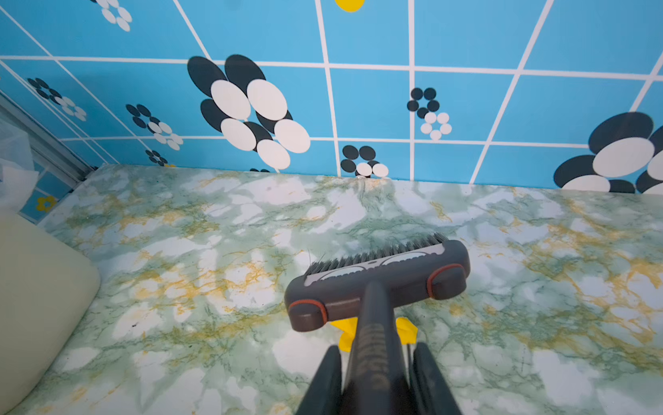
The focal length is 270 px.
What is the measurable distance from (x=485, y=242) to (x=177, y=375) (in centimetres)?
37.3

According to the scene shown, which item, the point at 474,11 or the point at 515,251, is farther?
the point at 515,251

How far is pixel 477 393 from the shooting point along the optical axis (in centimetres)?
22.8

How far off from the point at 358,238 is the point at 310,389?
29.0 centimetres

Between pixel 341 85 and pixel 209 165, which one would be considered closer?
pixel 341 85

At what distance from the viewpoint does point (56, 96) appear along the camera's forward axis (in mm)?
507

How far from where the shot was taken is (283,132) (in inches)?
16.22

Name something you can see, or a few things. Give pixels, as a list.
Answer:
- grey brush (378,276)
- yellow scrap (405,330)

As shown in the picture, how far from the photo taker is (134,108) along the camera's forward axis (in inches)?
18.71

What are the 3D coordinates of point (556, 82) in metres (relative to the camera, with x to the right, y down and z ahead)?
(0.230, -0.120, 0.242)

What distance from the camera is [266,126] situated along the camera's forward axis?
415 mm

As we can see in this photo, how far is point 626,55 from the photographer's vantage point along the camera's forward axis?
0.675 feet

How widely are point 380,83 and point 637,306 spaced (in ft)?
1.14

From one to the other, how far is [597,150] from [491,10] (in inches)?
8.11

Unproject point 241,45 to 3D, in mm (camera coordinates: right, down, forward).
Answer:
(-103, -179, 335)

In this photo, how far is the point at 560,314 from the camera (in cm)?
24.2

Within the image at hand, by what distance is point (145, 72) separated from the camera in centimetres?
41.3

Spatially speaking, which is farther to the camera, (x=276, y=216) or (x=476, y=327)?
(x=276, y=216)
